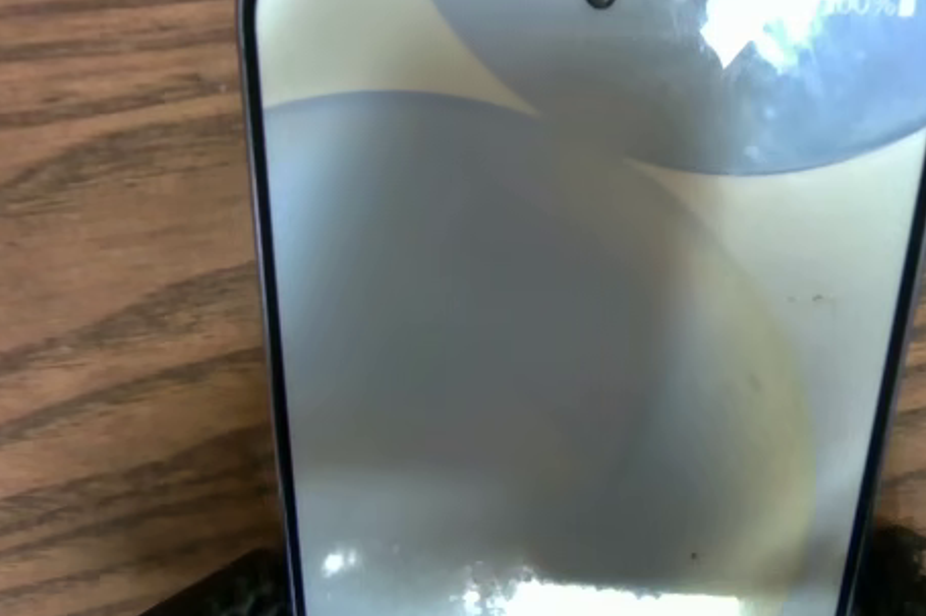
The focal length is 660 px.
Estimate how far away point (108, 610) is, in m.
0.099
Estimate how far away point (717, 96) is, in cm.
6.9
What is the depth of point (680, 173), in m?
0.071
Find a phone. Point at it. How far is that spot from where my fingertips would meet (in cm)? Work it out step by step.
Where the fingertips would meet: pixel (550, 584), depth ≈ 9.5 cm
Phone: pixel (599, 175), depth ≈ 7.2 cm
Forward = object depth - fingertip depth = 7.2 - 9.5 = -2.3 cm
Right of the fingertips ≈ 0.6 cm
Down from the fingertips ≈ -5.3 cm
Distance = √(forward² + right² + down²) = √((-2.3)² + 0.6² + (-5.3)²) = 5.8 cm
